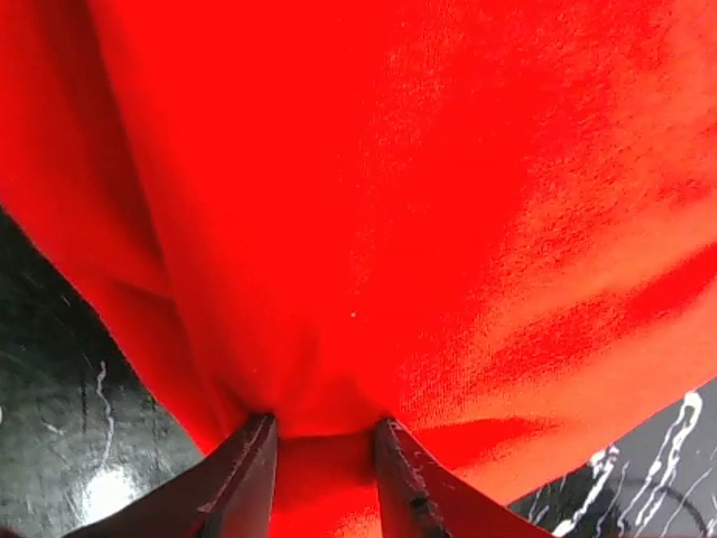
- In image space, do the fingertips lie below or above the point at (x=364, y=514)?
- The fingertips appear above the point at (x=364, y=514) in the frame.
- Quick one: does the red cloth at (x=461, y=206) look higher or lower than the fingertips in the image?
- In the image, the red cloth at (x=461, y=206) appears higher than the fingertips.
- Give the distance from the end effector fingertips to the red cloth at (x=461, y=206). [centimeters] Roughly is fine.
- From the end effector fingertips to the red cloth at (x=461, y=206) it is 6 centimeters.
